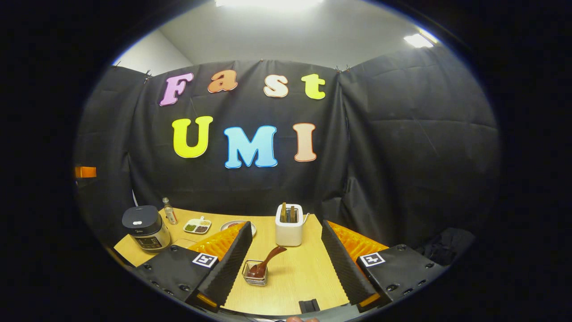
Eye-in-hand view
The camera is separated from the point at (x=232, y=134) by 93.3 centimetres.
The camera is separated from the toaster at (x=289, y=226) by 57.4 centimetres.
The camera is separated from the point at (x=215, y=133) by 89.9 centimetres.
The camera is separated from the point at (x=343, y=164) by 107.0 centimetres.
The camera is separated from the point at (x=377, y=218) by 76.6 centimetres.
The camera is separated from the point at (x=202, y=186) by 92.1 centimetres.
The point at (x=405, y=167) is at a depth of 57.8 centimetres.
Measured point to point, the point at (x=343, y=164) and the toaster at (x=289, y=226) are 73.0 centimetres apart.
